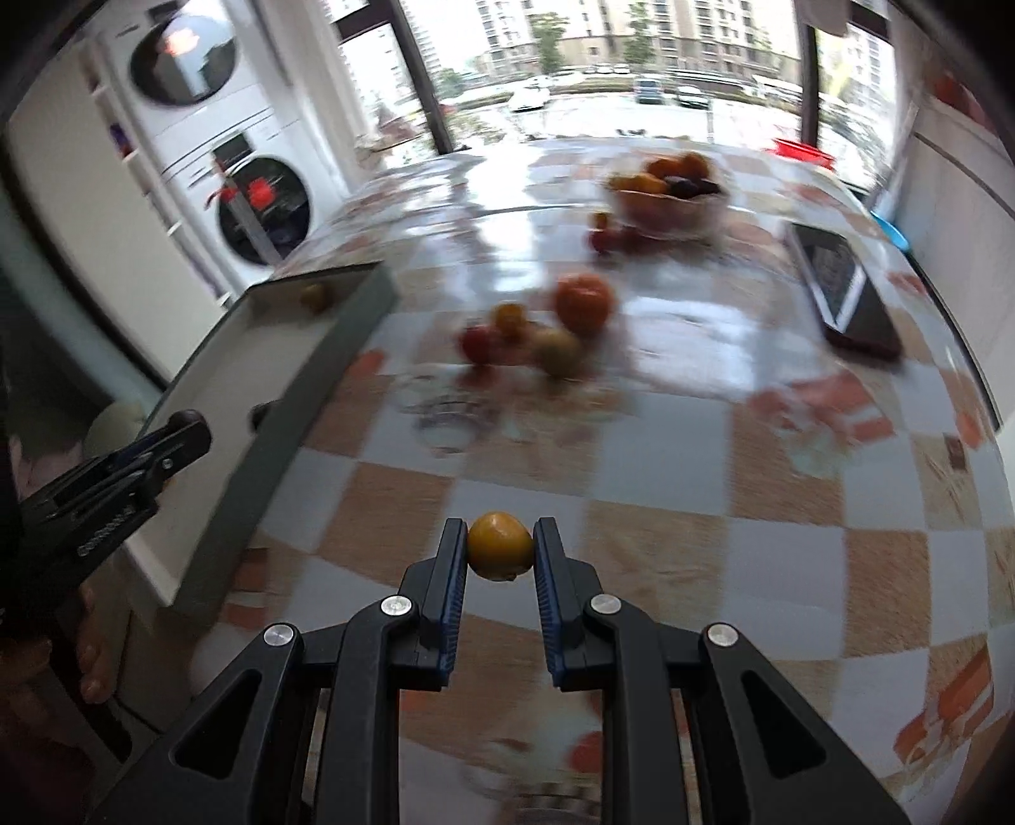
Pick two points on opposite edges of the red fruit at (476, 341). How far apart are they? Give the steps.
Actual size ≈ 2.3 cm
Edge pixels: (476, 325), (476, 364)
Size in the image = 364 − 325 = 39 px
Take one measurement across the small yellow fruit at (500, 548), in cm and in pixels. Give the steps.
Actual size ≈ 2.0 cm
Edge pixels: (500, 512), (500, 580)
Size in the image = 580 − 512 = 68 px
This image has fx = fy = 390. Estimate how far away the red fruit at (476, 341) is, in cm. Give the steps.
Distance from the camera = focal length × actual size / size in the image = 390 × 2.3 / 39 = 23.0 cm
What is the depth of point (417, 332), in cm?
26.8
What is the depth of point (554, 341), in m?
0.199
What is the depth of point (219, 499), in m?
0.177
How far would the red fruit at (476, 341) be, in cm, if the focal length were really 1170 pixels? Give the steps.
Distance from the camera = focal length × actual size / size in the image = 1170 × 2.3 / 39 = 69.0 cm
